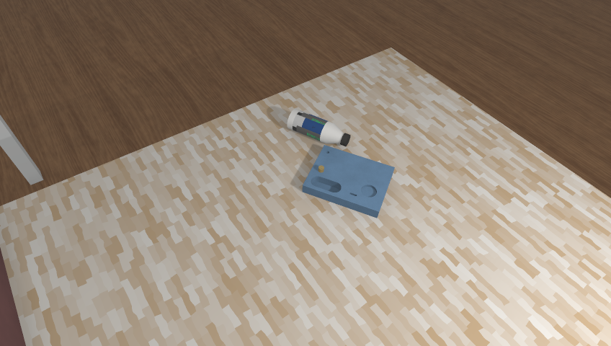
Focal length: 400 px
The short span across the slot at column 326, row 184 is 30 millimetres.
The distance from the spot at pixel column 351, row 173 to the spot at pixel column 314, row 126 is 150 millimetres.
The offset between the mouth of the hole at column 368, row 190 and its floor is 7 millimetres.
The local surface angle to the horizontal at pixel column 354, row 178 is 0 degrees.
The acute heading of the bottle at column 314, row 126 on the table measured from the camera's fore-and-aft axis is 64 degrees.
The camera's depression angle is 49 degrees.
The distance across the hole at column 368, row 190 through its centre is 34 millimetres.
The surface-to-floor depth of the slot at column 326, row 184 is 20 millimetres.
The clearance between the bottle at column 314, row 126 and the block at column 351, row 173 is 13 millimetres.
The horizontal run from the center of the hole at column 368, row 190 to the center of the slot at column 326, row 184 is 93 millimetres.
